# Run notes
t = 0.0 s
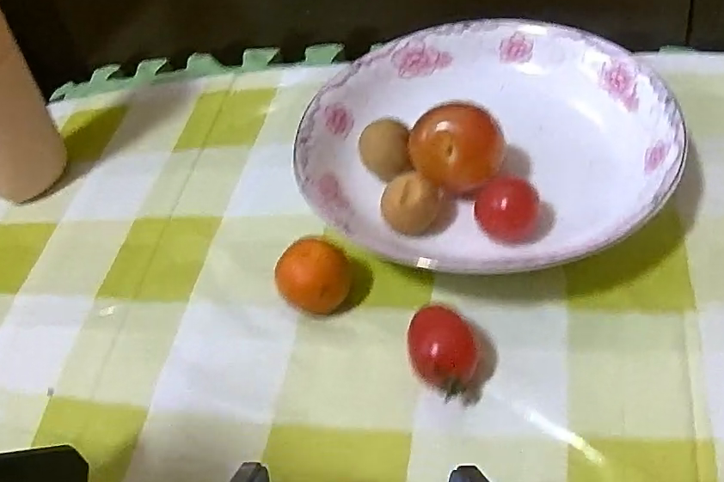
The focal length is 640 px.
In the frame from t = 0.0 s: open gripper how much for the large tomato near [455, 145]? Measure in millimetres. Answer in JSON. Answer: {"value_mm": 40}
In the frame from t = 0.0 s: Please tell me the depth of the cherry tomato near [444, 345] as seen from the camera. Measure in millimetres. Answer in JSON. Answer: {"value_mm": 228}
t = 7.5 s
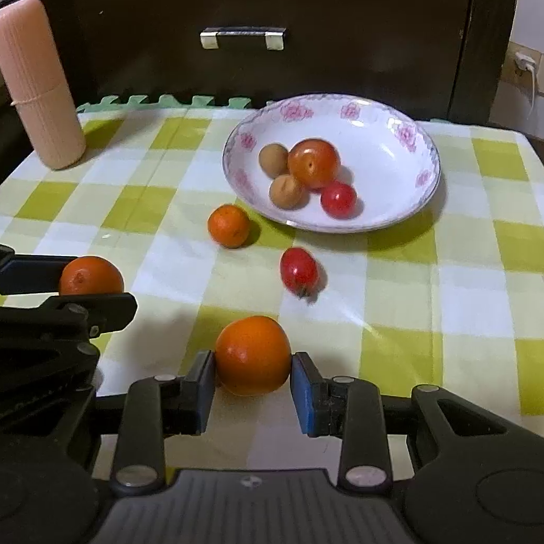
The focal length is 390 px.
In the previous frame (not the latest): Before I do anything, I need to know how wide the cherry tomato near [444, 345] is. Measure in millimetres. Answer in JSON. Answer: {"value_mm": 32}
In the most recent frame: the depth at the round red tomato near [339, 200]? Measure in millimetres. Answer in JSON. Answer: {"value_mm": 282}
